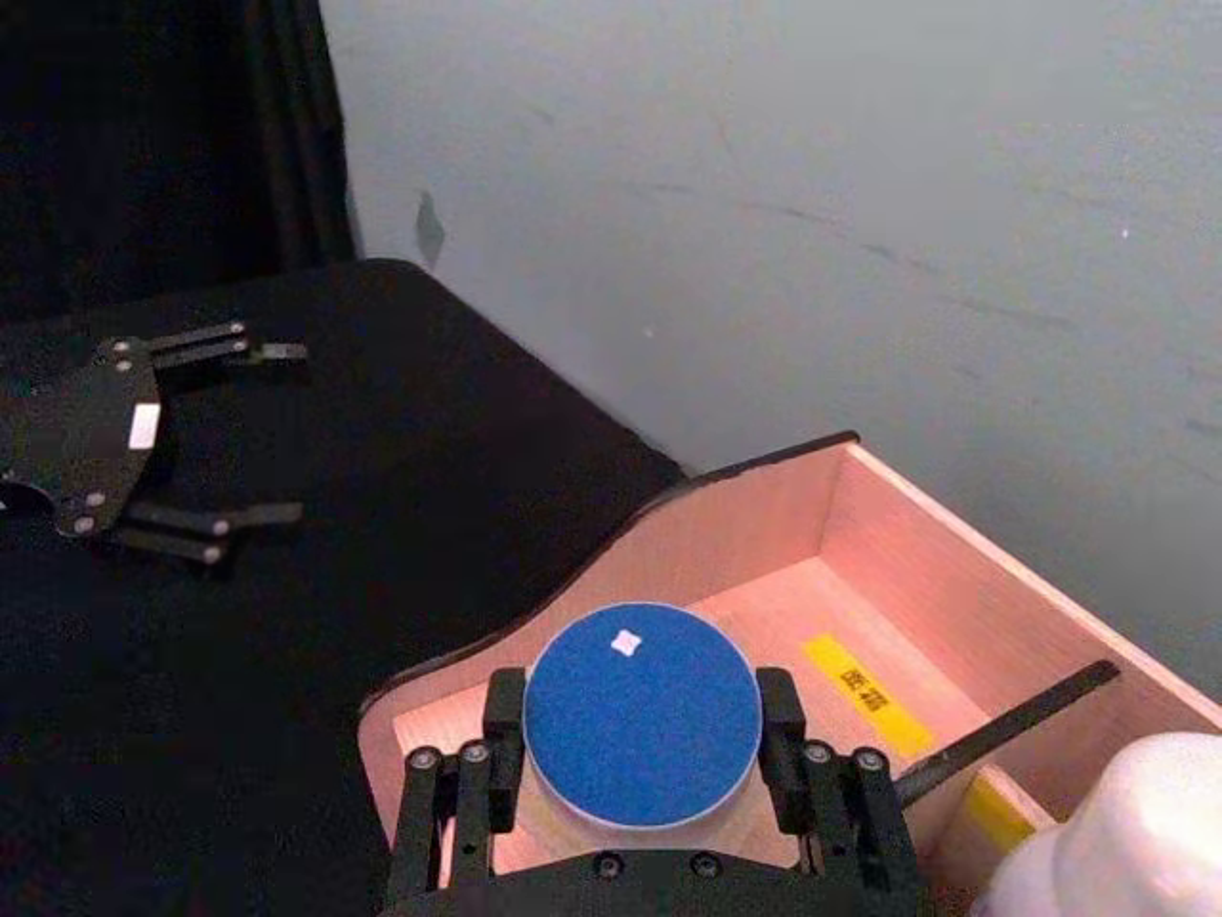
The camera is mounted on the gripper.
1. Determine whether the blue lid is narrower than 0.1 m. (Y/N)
Y
